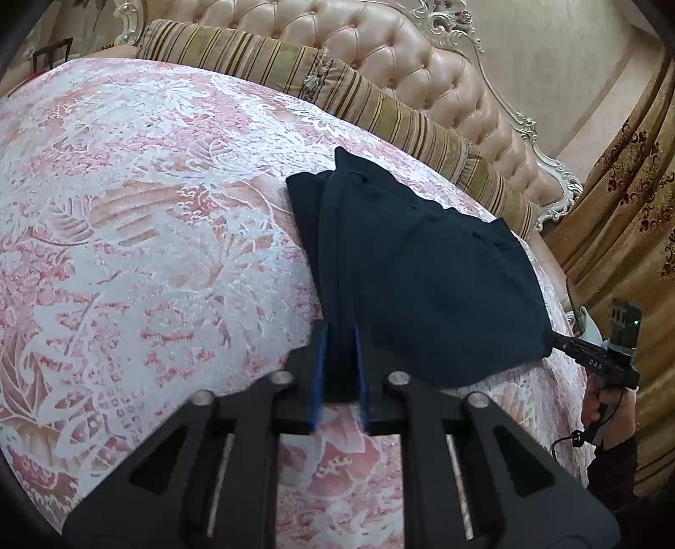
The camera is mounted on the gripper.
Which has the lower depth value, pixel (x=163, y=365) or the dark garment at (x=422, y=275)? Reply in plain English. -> The closer one is pixel (x=163, y=365).
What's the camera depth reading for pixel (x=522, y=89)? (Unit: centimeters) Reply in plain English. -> 80.8 centimeters.
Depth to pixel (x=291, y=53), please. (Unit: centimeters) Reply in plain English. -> 48.6 centimeters, roughly.
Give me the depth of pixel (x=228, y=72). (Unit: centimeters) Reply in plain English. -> 46.0 centimeters or so.
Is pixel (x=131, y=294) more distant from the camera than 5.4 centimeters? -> yes
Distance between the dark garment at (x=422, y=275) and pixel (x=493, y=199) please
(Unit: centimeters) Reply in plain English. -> approx 84.6 centimeters
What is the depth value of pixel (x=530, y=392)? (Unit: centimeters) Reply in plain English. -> 22.5 centimeters.
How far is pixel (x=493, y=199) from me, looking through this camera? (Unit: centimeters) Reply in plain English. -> Somewhere near 81.6 centimeters.
